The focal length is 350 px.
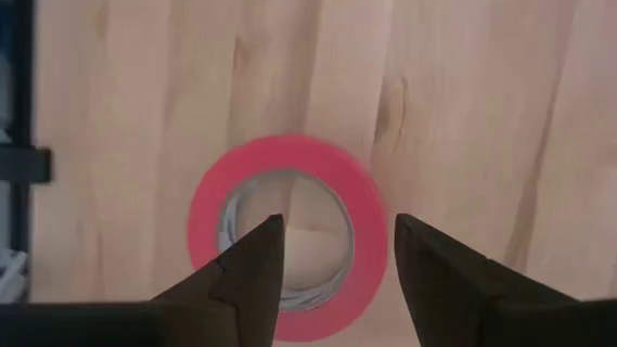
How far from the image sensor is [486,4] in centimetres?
18.8

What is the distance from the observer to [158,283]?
246 millimetres

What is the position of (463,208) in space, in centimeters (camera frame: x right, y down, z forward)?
(8.9, 2.0, 20.2)

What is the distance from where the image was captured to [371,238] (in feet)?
0.63

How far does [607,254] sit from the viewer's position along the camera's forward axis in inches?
7.50

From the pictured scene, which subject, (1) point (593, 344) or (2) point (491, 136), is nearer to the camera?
(1) point (593, 344)

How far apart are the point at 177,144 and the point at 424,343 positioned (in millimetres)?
195

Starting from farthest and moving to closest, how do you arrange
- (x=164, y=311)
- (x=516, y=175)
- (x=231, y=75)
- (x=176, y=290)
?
(x=231, y=75) → (x=516, y=175) → (x=176, y=290) → (x=164, y=311)

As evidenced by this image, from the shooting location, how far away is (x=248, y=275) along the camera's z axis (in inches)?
2.61

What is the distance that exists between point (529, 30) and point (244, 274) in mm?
201

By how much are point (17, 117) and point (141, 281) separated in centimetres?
15.0

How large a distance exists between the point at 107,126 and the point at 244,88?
0.10 metres

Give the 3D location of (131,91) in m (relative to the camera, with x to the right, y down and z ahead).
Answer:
(-0.118, -0.055, 0.234)

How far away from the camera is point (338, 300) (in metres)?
0.20

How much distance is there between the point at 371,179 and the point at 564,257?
0.378 ft

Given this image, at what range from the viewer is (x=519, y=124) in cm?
19.1

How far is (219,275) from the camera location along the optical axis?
0.07 meters

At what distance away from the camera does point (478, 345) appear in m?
0.06

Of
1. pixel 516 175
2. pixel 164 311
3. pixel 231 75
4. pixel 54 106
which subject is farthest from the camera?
pixel 54 106

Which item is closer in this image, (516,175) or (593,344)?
(593,344)

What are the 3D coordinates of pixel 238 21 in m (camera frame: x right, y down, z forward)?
(-0.043, -0.094, 0.215)

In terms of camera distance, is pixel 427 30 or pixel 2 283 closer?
pixel 427 30

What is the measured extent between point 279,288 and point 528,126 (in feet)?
0.56
